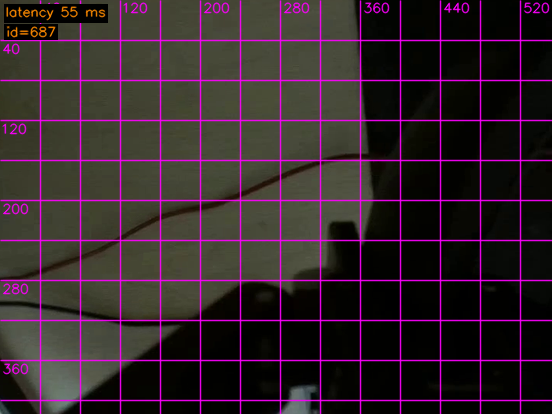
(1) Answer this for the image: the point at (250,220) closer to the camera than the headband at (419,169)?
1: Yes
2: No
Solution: 2: No
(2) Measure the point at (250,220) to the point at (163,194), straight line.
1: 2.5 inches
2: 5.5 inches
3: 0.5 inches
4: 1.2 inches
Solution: 1: 2.5 inches
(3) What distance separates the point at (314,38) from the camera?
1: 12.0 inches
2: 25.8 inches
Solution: 1: 12.0 inches
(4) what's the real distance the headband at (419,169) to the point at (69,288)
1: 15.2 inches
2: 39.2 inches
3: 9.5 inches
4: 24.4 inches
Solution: 1: 15.2 inches
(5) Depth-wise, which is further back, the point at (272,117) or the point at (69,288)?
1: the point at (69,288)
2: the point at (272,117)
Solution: 1: the point at (69,288)
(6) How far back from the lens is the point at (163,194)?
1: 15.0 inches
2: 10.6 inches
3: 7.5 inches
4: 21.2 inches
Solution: 1: 15.0 inches
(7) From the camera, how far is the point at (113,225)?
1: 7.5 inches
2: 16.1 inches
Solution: 2: 16.1 inches
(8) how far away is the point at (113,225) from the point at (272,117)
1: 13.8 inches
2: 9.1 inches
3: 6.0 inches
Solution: 3: 6.0 inches
